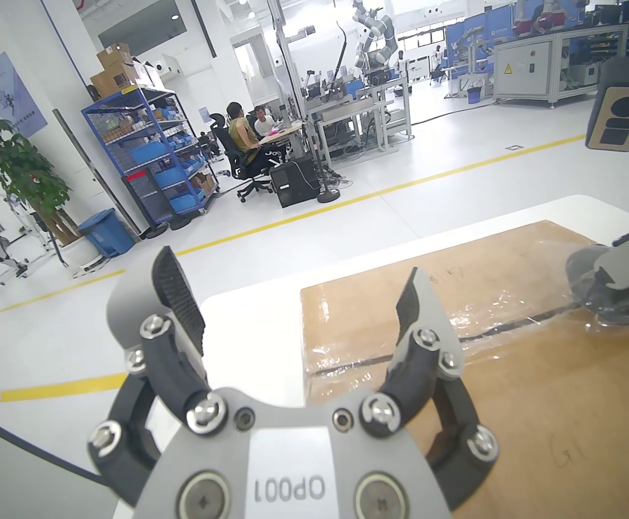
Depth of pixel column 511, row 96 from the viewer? From where the picture was taken, pixel column 511, row 96 is about 3.16 m away.
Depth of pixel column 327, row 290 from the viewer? From where the picture was taken, pixel column 327, row 290 is about 0.28 m away.
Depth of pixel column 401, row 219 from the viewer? From where the picture was taken, pixel column 401, row 219 is about 1.82 m away.
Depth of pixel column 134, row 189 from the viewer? From where the picture was taken, pixel column 134, row 189 is about 2.99 m away.
